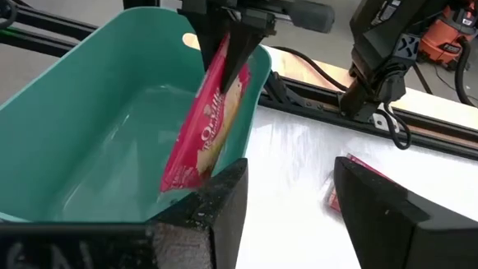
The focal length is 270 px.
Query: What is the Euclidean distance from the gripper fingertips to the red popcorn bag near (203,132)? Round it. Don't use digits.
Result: Fourteen centimetres.
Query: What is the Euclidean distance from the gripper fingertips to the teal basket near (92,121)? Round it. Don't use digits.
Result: Twenty-seven centimetres.
